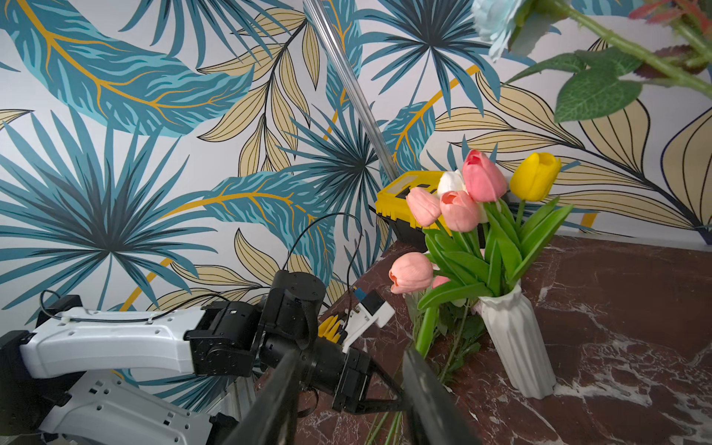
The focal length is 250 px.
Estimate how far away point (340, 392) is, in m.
0.301
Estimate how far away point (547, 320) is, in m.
0.431
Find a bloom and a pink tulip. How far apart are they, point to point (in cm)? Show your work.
Bloom: at (461, 210), depth ≈ 23.5 cm
Pink tulip: at (485, 183), depth ≈ 22.1 cm
Offset across the image ≈ 2.7 cm
Depth offset = 23.5 - 22.1 = 1.4 cm
Straight-line distance = sqrt(offset across the image^2 + depth offset^2) = sqrt(2.7^2 + 1.4^2) = 3.0 cm
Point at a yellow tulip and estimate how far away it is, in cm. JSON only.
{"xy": [537, 172], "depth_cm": 23.0}
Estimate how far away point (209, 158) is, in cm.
64.7
